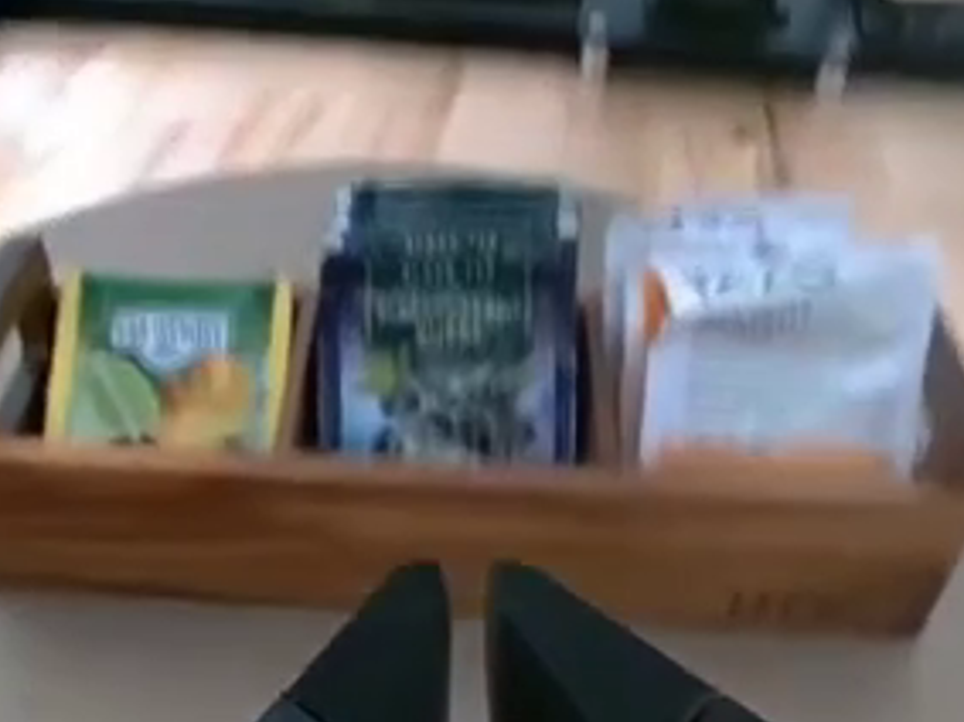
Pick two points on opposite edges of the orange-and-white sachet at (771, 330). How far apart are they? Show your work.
Physical span ≈ 7.2 cm
Endpoints: (618, 324), (931, 337)
Apparent span = √((931 − 618)² + (337 − 324)²) = 313 px
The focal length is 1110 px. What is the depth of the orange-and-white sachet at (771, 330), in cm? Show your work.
Depth = focal length × physical span / apparent span = 1110 × 7.2 / 313 = 25.5 cm
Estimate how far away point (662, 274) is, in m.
0.259
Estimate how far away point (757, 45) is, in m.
0.495
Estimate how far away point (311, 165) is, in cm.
45.5
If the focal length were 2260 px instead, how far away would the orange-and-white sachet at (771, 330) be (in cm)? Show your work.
Depth = focal length × physical span / apparent span = 2260 × 7.2 / 313 = 52.0 cm
